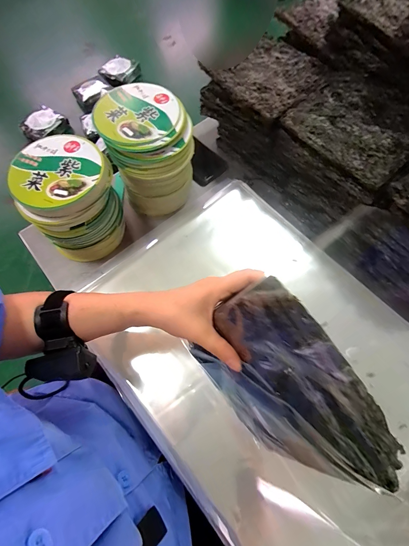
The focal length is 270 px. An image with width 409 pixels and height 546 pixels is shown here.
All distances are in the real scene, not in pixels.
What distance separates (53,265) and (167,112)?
0.43 metres

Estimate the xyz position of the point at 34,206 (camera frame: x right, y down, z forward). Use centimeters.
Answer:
(-23.4, -9.2, 37.2)

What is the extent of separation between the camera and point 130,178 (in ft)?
1.62

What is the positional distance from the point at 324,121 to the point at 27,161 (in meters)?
0.47

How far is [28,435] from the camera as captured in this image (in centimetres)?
22.7

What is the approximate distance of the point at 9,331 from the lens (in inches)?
11.59

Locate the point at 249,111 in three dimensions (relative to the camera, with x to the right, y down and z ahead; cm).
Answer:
(8.3, -29.7, 50.2)

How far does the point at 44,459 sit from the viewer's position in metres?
0.23

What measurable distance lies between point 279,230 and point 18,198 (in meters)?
0.44

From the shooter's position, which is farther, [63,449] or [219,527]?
[219,527]

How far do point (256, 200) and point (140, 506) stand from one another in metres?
0.53

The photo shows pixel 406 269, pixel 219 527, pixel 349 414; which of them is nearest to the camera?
pixel 349 414

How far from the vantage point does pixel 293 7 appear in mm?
575

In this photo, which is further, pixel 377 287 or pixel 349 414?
pixel 377 287

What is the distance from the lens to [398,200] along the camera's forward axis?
1.247 feet

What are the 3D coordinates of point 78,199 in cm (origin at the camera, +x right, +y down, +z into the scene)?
(-17.5, -10.3, 37.6)

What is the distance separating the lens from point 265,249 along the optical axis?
530 millimetres

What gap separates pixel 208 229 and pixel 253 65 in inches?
12.75

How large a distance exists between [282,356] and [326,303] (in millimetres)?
293

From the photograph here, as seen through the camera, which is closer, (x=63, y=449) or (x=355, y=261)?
(x=63, y=449)

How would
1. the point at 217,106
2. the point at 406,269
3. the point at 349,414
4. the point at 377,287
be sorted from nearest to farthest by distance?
1. the point at 349,414
2. the point at 406,269
3. the point at 377,287
4. the point at 217,106

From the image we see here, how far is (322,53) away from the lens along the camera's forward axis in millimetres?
542

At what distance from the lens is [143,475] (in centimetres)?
35.8
